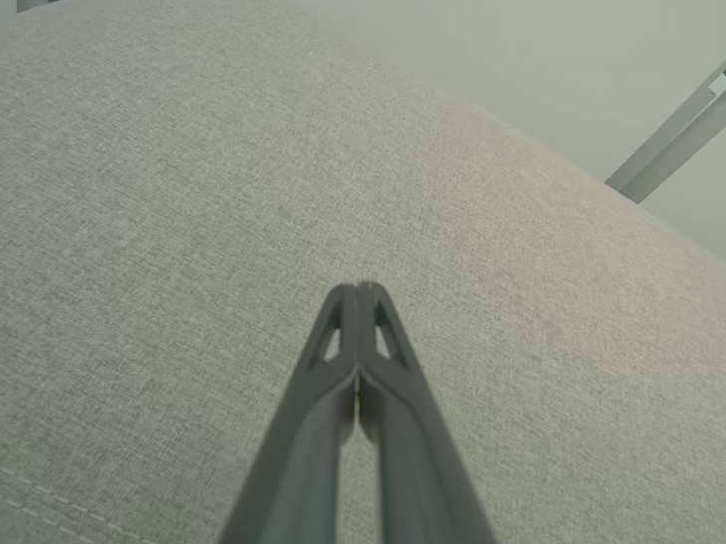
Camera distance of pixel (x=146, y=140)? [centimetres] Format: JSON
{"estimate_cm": 24.0}
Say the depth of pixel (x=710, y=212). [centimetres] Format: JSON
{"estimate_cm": 80.7}
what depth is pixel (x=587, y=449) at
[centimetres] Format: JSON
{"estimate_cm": 23.9}
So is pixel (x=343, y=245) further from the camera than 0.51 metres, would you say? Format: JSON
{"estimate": false}
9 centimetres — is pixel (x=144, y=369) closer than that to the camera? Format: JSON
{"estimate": false}
